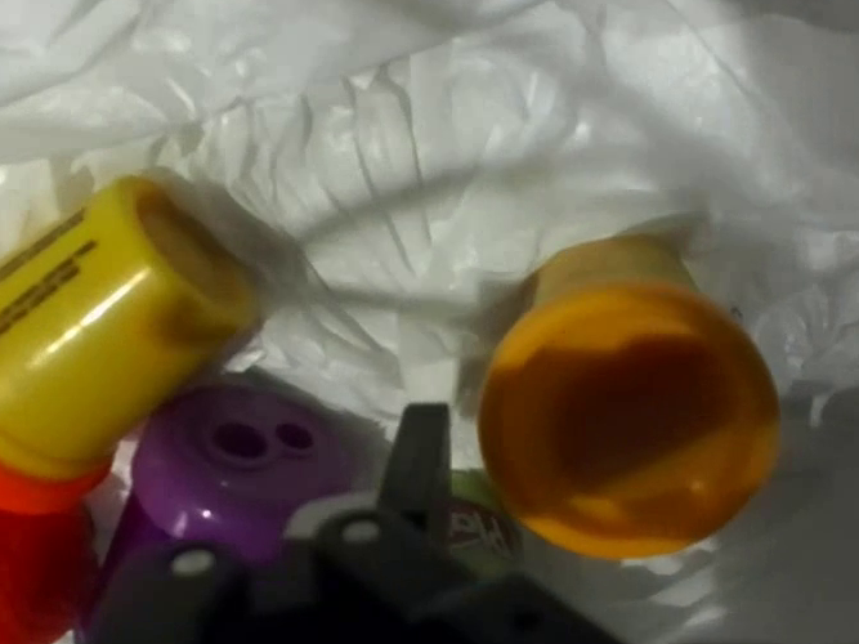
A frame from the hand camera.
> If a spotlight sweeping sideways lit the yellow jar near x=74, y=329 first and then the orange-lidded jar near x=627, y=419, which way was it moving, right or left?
right
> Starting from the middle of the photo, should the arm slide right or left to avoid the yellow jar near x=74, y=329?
right
